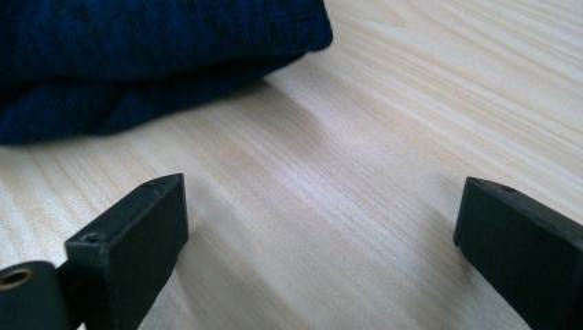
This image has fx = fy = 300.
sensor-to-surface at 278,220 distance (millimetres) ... 103
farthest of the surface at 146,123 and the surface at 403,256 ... surface at 146,123
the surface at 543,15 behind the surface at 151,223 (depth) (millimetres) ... 86
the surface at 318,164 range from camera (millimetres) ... 113
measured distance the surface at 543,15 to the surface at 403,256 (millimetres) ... 150
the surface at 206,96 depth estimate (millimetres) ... 127
